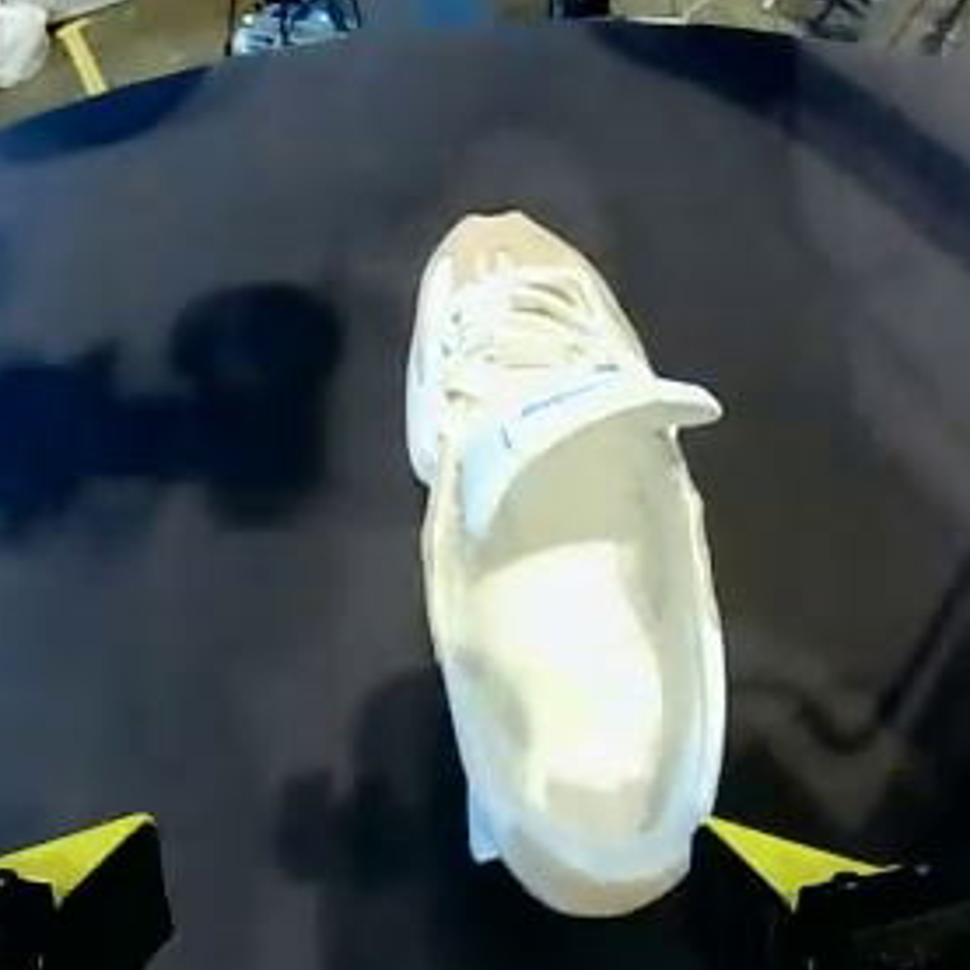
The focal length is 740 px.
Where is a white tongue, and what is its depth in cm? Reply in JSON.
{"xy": [513, 442], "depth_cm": 17.0}
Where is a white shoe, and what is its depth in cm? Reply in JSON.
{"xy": [628, 793], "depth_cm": 22.0}
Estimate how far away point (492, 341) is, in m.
0.247
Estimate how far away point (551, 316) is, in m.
0.259
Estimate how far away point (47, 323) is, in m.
0.389
